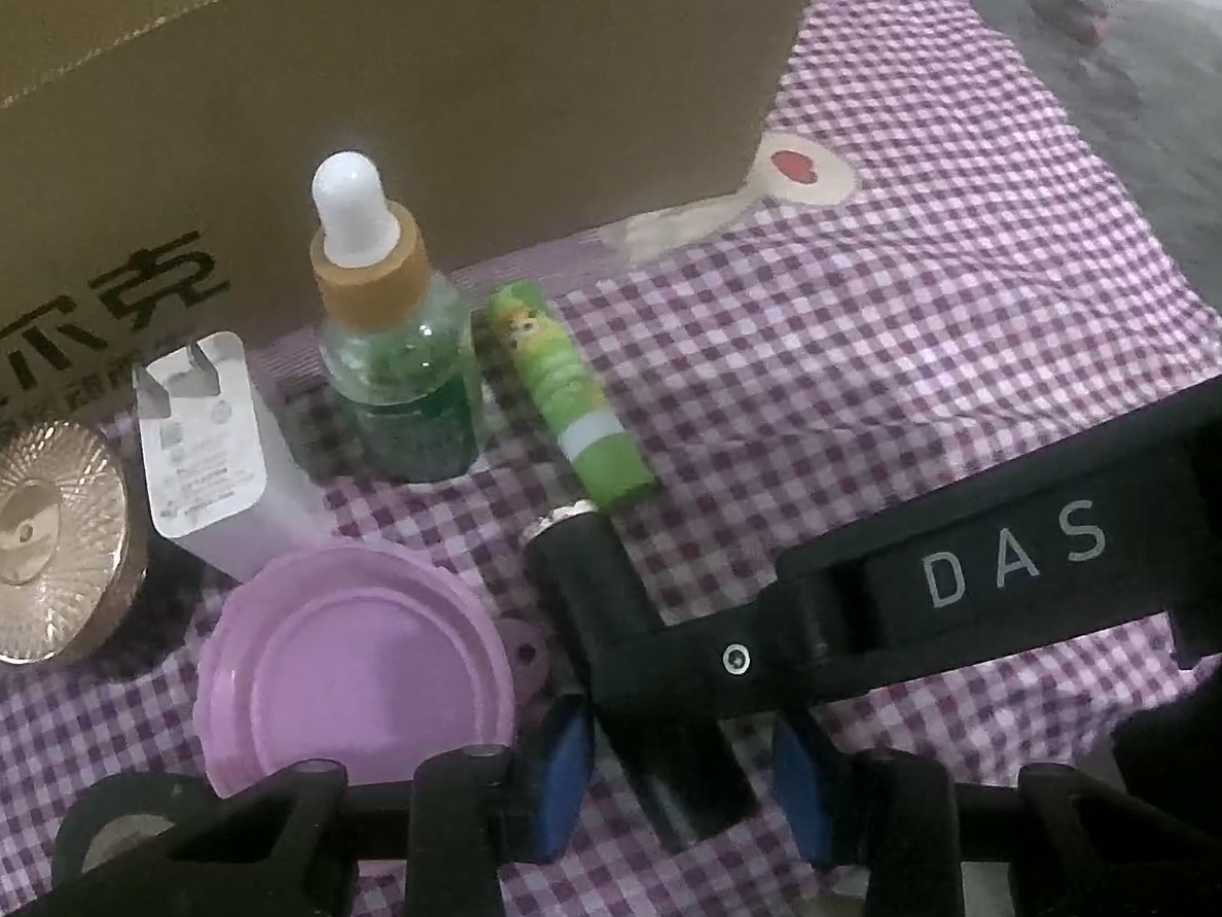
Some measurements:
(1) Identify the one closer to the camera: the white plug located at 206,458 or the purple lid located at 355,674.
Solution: the white plug
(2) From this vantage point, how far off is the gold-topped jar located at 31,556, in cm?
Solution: 11.8cm
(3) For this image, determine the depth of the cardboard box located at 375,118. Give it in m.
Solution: 0.132m
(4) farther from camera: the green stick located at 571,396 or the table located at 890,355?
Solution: the table
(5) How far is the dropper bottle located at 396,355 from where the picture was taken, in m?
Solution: 0.127m
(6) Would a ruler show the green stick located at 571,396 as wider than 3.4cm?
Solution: no
